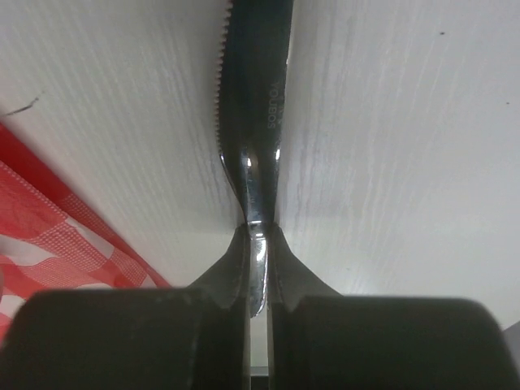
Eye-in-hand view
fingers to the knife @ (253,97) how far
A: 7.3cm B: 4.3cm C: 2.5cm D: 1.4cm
A
